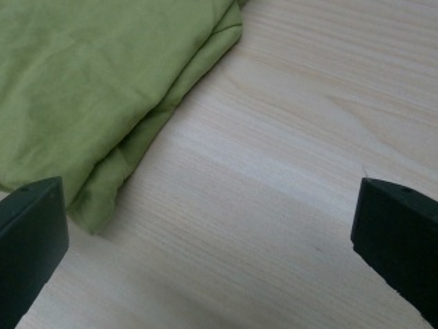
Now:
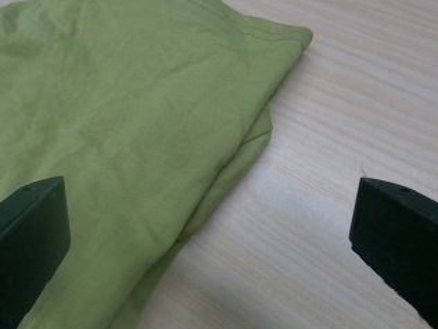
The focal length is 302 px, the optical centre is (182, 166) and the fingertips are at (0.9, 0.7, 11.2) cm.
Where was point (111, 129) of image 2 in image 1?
[98, 33]
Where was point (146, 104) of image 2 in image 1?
[129, 12]
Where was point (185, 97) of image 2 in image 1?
[163, 2]
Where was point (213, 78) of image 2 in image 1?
out of view
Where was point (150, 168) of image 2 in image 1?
[135, 52]
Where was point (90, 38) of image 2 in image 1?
out of view
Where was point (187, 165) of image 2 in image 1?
[168, 46]
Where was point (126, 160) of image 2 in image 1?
[113, 49]
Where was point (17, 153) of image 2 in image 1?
[13, 49]
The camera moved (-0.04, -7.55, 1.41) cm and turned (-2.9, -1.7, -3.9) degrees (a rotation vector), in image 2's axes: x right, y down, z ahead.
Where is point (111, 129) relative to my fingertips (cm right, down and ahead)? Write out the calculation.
Match in image 1: (98, 33)
Lens distortion: small
Corrected for the turn = (98, 33) rotated by (2.9, 1.7, 3.9) degrees = (116, 10)
Disparity in y = 10 − 129 = -119 px
Pixels from centre = 10 − 166 = -156 px
Depth = (focal length × move down − pixels from centre × move ahead) / disparity = (302 × (-7.55) − (-156) × 1.41) / (-119) = (-2280.1 − (-219.96)) / (-119) = -2060.14 / (-119) = 17.3 cm
Right of the camera = (x − centre x) × depth / focal length = (111 − 182) × 17.3 / 302 = -4.1 cm
Down from the camera = (y − centre y) × depth / focal length = (129 − 166) × 17.3 / 302 = -2.1 cm
From the fingertips = (right, down, depth) − fingertips = (-4.1, -2.1, 17.3) − (0.9, 0.7, 11.2) = (-5.0, -2.8, 6.1) cm
Between the fingers? no
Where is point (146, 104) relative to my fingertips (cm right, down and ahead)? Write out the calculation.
Match in image 1: (129, 12)
Lens distortion: small
Corrected for the turn = (129, 12) rotated by (2.9, 1.7, 3.9) degrees = (148, -10)
Disparity in y = -10 − 104 = -114 px
Pixels from centre = -10 − 166 = -176 px
Depth = (focal length × move down − pixels from centre × move ahead) / disparity = (302 × (-7.55) − (-176) × 1.41) / (-114) = (-2280.1 − (-248.16)) / (-114) = -2031.94 / (-114) = 17.8 cm
Right of the camera = (x − centre x) × depth / focal length = (146 − 182) × 17.8 / 302 = -2.1 cm
Down from the camera = (y − centre y) × depth / focal length = (104 − 166) × 17.8 / 302 = -3.7 cm
From the fingertips = (right, down, depth) − fingertips = (-2.1, -3.7, 17.8) − (0.9, 0.7, 11.2) = (-3.0, -4.4, 6.6) cm
Between the fingers? no
